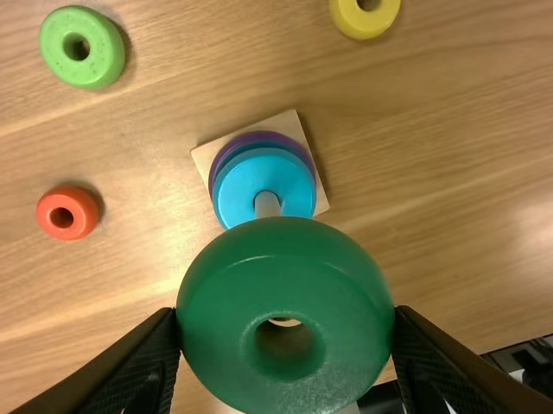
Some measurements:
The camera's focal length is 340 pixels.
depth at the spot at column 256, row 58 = 25.2 centimeters.
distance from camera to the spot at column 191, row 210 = 28.3 centimeters.
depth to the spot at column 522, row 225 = 30.9 centimeters.
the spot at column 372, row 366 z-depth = 9.0 centimeters.
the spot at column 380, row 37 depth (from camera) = 25.3 centimeters.
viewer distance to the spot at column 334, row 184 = 28.5 centimeters.
